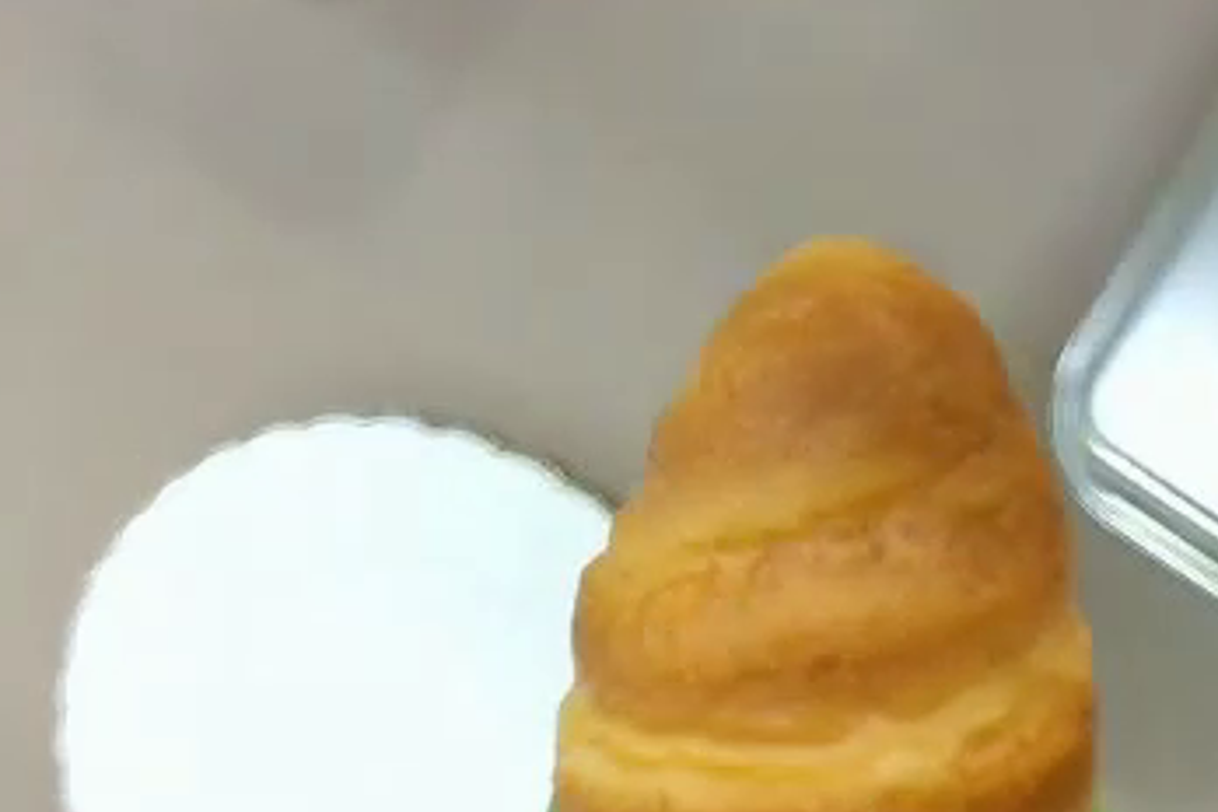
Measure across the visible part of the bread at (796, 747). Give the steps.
True span ≈ 4.7 cm
Edges: (558, 747), (1090, 747)
Span in the image = 1090 - 558 = 532 px
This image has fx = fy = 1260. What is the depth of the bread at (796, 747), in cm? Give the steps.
Depth = focal length * true span / span in the image = 1260 * 4.7 / 532 = 11.1 cm
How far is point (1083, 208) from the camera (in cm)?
31.7
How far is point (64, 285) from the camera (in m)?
0.354
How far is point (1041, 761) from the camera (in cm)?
10.4
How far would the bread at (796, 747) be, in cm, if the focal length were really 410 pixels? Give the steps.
Depth = focal length * true span / span in the image = 410 * 4.7 / 532 = 3.6 cm
